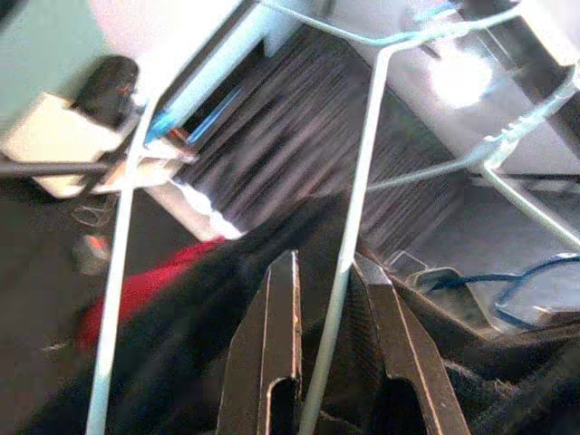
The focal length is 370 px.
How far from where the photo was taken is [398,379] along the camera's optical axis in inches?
2.57

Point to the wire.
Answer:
(357, 190)

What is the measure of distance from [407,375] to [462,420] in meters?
0.011

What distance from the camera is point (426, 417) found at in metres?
0.061

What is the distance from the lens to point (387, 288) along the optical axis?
8.4cm

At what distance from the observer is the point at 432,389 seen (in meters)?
0.063

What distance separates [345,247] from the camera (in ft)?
0.332

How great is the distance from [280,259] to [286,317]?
2.2 centimetres

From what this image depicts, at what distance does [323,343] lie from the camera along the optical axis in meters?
0.090

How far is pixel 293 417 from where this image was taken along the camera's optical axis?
6.7 cm

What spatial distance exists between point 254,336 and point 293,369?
1.1cm

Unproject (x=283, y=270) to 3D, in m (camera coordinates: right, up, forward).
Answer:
(-0.001, -0.014, 0.092)

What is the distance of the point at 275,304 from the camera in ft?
0.263

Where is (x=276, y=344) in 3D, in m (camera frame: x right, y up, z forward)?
(-0.002, -0.026, 0.071)
